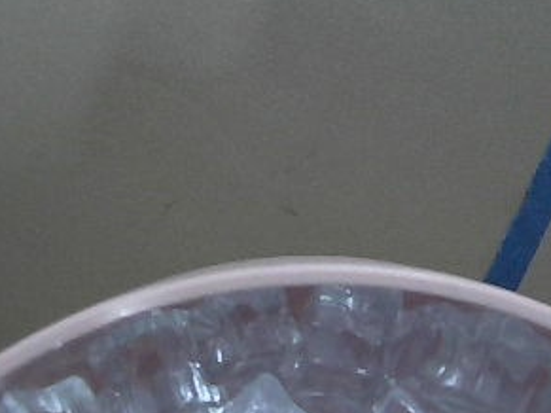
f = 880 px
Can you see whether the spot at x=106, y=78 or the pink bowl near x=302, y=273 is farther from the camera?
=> The spot at x=106, y=78
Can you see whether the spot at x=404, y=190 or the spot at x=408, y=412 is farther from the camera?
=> The spot at x=404, y=190
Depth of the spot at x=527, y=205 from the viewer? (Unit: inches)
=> 9.7 inches
